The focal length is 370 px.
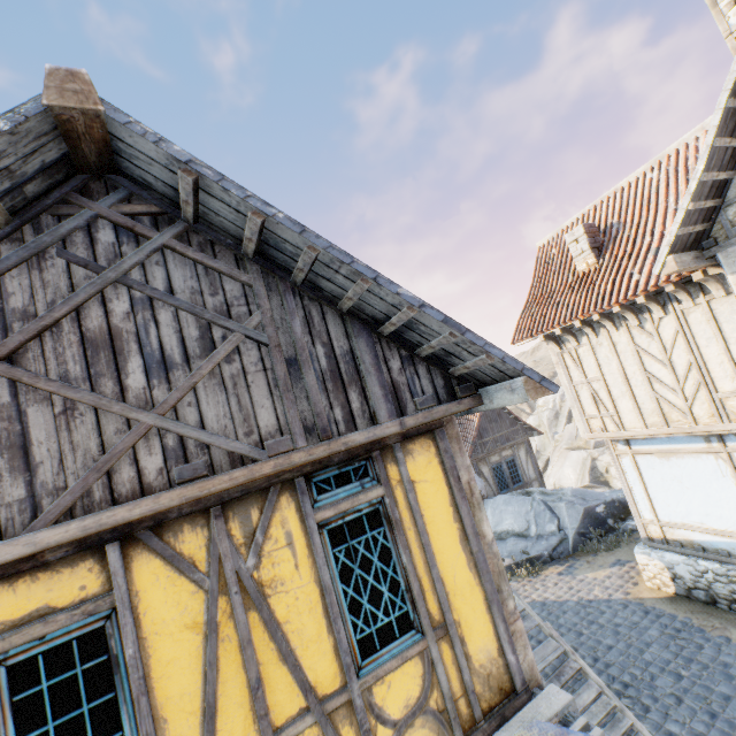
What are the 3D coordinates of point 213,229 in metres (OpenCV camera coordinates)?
(-1.39, -1.25, 3.31)

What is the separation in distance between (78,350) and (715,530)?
11.6 meters

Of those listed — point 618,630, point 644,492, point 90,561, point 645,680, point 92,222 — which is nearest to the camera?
point 90,561

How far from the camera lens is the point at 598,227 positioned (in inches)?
380

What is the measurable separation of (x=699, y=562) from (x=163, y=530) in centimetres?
1100

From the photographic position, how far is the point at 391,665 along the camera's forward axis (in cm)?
327

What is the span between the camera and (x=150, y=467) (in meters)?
2.72

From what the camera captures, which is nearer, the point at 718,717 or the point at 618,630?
the point at 718,717

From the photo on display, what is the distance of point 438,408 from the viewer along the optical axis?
3807 mm

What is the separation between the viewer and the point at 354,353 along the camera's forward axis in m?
3.63

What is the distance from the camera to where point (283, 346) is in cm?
336

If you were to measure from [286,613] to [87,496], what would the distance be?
179 centimetres

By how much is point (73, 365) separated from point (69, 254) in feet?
2.91

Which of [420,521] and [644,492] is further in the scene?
[644,492]

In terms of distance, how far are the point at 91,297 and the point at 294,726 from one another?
369 cm

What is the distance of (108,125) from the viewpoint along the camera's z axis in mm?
2656

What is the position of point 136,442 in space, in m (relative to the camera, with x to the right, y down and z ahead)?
(-1.71, 0.55, 2.71)

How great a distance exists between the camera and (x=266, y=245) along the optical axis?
324cm

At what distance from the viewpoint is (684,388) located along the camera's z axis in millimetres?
7422

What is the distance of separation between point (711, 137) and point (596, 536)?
39.4ft

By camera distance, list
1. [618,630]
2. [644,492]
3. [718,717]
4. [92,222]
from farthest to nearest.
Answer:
[644,492]
[618,630]
[718,717]
[92,222]

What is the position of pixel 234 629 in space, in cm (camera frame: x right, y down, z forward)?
(-105, 206, 289)
